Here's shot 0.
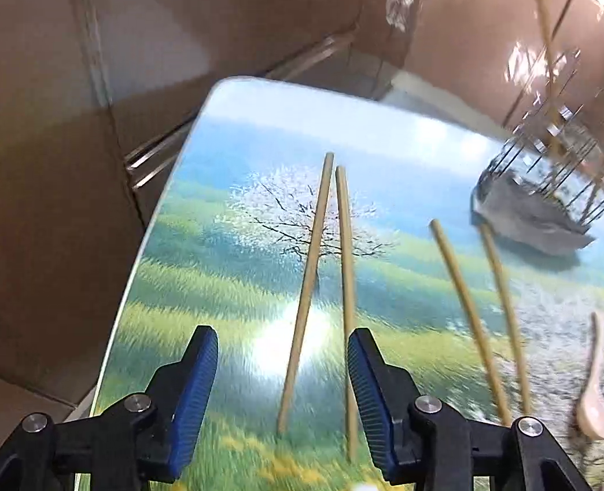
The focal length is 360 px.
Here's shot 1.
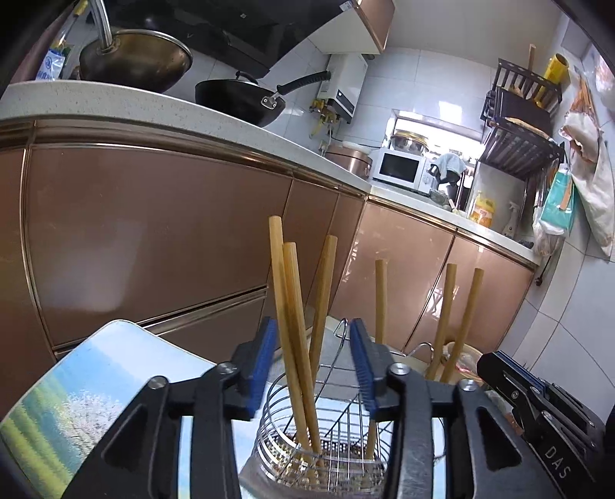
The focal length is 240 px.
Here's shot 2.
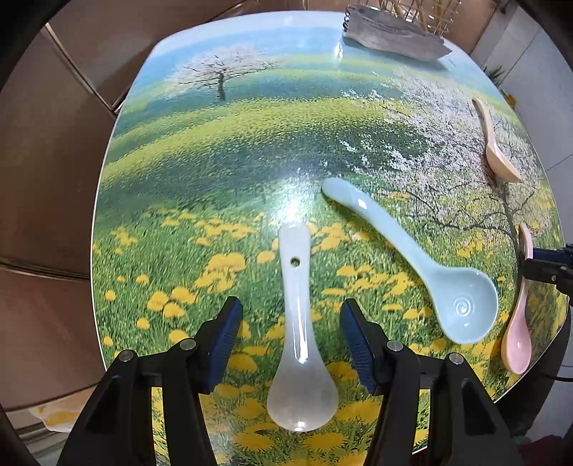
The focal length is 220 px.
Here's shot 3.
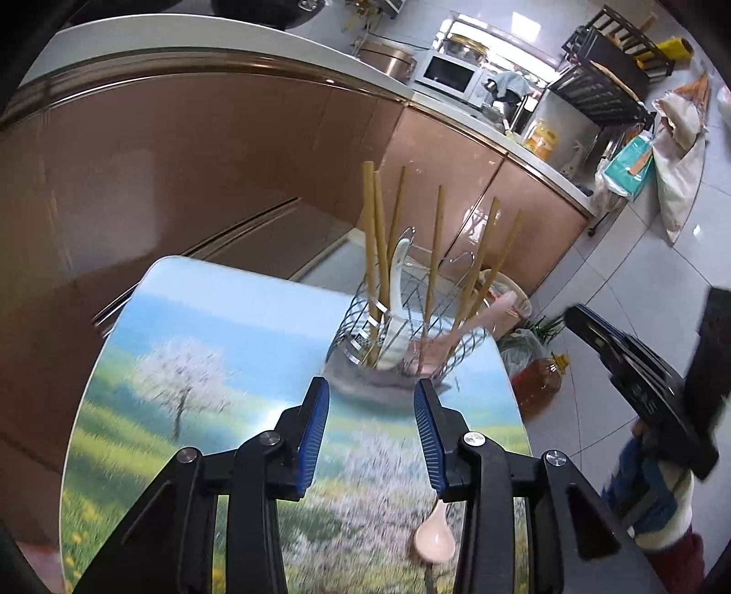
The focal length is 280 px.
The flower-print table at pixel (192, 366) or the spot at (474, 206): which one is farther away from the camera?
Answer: spot at (474, 206)
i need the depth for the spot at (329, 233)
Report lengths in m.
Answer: 1.062
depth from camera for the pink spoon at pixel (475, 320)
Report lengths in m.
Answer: 0.276
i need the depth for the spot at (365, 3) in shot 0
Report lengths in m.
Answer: 0.591
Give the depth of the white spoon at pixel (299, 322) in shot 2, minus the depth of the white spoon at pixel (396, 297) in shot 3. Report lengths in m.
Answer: -0.143
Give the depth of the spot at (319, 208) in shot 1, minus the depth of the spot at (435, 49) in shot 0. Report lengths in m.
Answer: -0.346
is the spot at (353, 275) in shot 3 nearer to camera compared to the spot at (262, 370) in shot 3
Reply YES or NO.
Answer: NO
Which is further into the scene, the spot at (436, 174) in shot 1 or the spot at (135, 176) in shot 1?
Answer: spot at (436, 174) in shot 1
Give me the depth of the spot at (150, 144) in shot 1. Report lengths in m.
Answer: 0.245
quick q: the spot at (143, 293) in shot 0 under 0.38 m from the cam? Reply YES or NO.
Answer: YES
